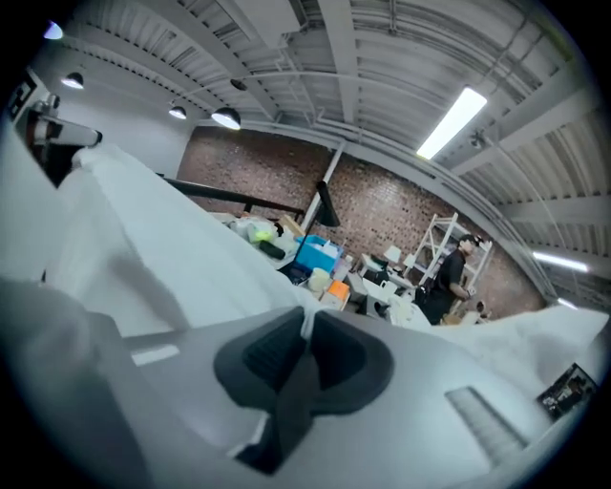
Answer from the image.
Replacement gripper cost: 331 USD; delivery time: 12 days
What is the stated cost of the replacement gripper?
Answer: 331 USD
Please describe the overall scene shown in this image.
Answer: A wide, fisheye view shows an indoor workspace with a brick wall and an exposed ceiling fitted with lights. White fabric and a dark-tipped gripper fill the foreground. Behind them, a person in dark clothing stands near a cluttered area and a pale shelving frame.
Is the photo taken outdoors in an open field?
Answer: No, the photo is taken indoors.
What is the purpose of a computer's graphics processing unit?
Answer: A graphics processing unit performs many calculations in parallel, chiefly to render images and video.
Which has the larger distance to the camera, the blue bin @ column 315, row 255 or pixel column 362, row 244? Answer in a sentence.
Answer: Pixel column 362, row 244 is more distant.
Which is at less depth: pixel column 316, row 207 or pixel column 198, row 174? Answer in a sentence.
Answer: It's pixel column 316, row 207.
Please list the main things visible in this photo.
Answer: Gripper, white fabric, person, shelving, blue bin, lamps, assorted clutter
